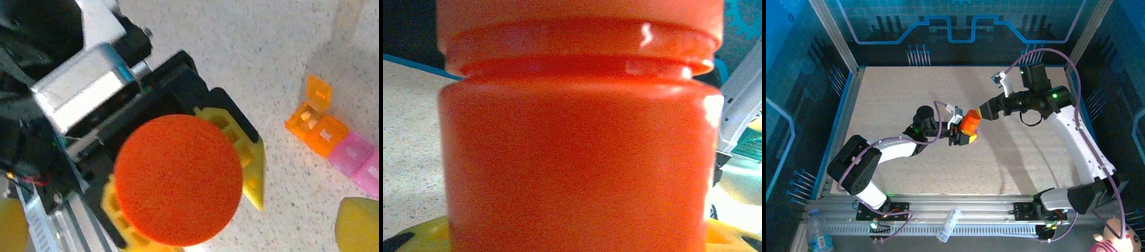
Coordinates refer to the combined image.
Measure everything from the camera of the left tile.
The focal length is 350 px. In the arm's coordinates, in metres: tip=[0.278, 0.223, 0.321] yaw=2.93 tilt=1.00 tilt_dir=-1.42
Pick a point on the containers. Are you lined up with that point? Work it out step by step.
Containers: at (343, 141)
Spot straight below the gripper: (234, 224)
Error right in the image ≈ 0.028 m
Error up in the image ≈ 0.090 m
Image right, in the arm's axes = (cos(yaw), sin(yaw)) = (cos(2.93), sin(2.93)) = (-0.978, 0.210)
Image up, in the arm's axes = (-sin(yaw), cos(yaw)) = (-0.210, -0.978)
Move = error right · image right + error up · image up = 0.028 · (-0.978, 0.210) + 0.090 · (-0.210, -0.978) = (-0.046, -0.082) m
Target = tip + move = (0.278, 0.223) + (-0.046, -0.082) = (0.232, 0.141) m
Length of the move = √((-0.046)² + (-0.082)²) = 0.094 m
Lined up (within 0.02 m)? 0.094 ≥ 0.02, so no
